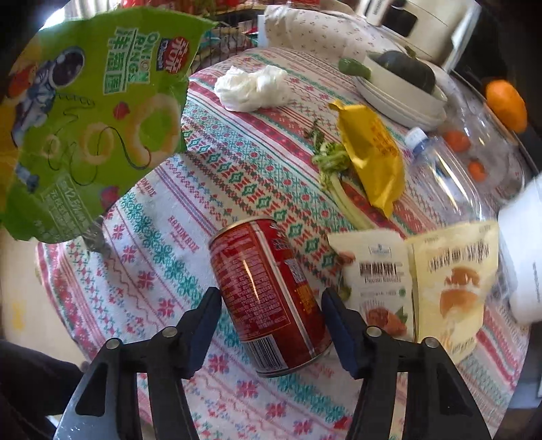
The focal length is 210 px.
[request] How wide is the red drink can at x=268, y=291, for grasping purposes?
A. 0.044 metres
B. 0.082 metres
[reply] A
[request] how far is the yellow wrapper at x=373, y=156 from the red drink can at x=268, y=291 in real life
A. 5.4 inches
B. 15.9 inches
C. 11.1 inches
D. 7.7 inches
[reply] A
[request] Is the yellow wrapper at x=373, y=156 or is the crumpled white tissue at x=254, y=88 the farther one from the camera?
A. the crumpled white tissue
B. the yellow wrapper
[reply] A
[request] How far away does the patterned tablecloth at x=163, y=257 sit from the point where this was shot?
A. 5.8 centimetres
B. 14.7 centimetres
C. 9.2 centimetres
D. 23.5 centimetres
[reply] B
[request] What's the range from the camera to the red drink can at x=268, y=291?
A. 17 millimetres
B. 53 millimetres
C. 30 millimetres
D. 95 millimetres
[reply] D
